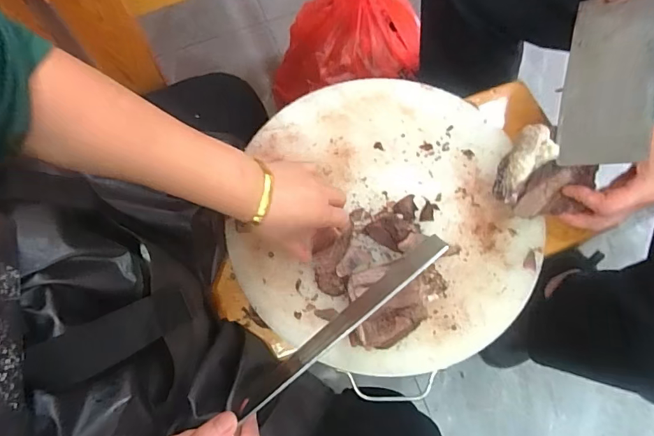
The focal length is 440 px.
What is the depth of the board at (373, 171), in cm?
50.6
